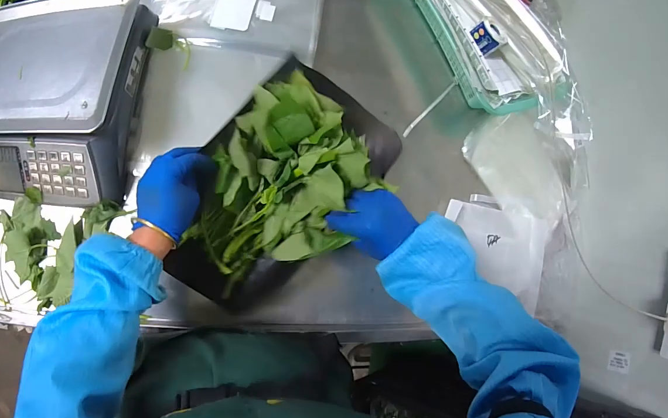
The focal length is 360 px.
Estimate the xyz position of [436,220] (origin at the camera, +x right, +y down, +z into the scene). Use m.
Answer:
(0.121, 0.011, 0.412)

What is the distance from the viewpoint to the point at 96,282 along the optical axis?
308 millimetres

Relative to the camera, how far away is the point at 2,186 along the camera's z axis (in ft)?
1.31

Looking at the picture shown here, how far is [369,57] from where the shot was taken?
64.9 centimetres

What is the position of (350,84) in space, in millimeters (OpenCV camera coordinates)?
(35, -209, 582)

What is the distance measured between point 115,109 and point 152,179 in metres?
0.15

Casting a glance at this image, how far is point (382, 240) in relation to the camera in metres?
0.43

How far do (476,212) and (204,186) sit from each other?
465 millimetres

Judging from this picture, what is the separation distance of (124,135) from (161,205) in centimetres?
18.8

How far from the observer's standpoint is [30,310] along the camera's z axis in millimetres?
418

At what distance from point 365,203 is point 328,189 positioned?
5.1 cm

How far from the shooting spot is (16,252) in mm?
405

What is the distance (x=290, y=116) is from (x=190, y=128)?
18.3cm

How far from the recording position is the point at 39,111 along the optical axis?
1.190 ft

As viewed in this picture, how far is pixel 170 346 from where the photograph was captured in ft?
1.24

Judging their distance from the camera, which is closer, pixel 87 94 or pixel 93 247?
pixel 93 247

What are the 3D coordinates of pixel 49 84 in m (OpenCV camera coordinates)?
(-0.380, -0.197, 0.368)

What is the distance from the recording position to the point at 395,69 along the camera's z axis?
67.8cm

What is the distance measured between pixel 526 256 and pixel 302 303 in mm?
434
